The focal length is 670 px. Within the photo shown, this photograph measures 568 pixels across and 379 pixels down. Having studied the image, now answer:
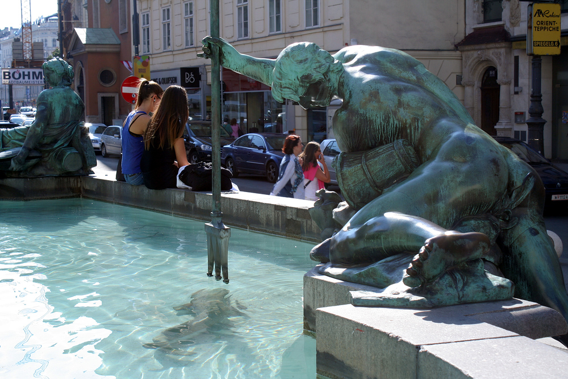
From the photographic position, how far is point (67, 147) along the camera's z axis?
9602 millimetres

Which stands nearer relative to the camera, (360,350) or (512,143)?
(360,350)

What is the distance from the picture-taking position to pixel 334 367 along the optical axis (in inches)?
103

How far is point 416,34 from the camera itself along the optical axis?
80.5 feet

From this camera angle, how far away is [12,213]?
7.68m

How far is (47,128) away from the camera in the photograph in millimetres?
9391

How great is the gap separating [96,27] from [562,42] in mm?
33871

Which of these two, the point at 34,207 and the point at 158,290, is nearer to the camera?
the point at 158,290

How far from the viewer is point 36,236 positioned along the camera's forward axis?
6.10m

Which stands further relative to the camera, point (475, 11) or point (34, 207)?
point (475, 11)

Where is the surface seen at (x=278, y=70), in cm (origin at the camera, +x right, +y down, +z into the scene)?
(-3, -63, 354)

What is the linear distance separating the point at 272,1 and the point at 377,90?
24789 millimetres

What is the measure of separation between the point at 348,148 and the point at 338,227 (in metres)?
0.50

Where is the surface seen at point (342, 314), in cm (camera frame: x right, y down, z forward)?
(22, 48, 256)

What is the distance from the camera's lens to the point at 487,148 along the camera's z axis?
3.14 metres

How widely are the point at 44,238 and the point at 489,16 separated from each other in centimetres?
2068

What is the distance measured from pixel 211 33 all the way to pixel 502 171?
206 centimetres

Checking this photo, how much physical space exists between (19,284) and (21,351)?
1.31 metres

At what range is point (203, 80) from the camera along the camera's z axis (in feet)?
104

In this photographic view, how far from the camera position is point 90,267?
193 inches

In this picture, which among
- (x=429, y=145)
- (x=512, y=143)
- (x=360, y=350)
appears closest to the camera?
(x=360, y=350)

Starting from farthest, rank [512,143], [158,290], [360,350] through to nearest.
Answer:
[512,143] > [158,290] > [360,350]

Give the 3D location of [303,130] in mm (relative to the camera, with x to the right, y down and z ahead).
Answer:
(736, -2198, 25031)
